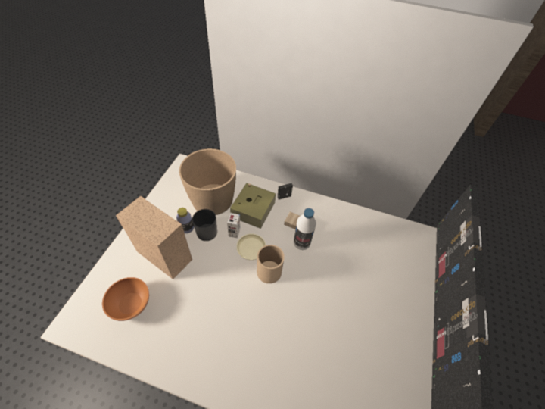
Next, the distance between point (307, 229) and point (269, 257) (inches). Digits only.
5.9
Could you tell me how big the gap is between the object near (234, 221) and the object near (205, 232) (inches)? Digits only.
1.4
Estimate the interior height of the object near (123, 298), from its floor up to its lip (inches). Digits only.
1.6
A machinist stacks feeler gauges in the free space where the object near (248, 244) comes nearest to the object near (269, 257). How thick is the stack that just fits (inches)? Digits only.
0.5
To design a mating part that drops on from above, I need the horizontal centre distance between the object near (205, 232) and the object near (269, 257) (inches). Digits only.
9.8
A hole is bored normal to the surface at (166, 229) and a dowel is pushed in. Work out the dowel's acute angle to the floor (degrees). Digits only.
90
